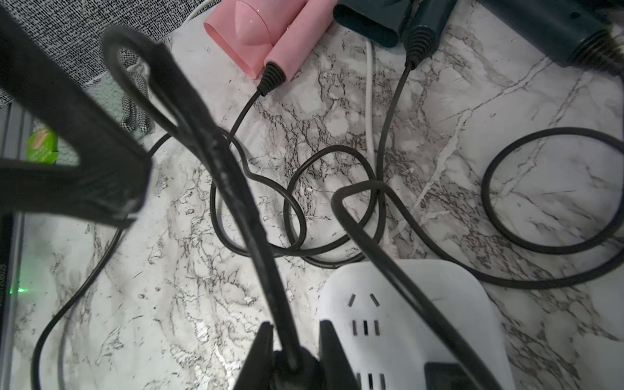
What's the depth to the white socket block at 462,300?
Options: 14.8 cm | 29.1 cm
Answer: 14.8 cm
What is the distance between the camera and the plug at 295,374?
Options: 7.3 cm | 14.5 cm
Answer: 7.3 cm
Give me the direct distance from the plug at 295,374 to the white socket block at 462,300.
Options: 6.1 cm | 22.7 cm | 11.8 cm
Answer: 11.8 cm
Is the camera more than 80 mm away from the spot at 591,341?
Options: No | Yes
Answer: Yes
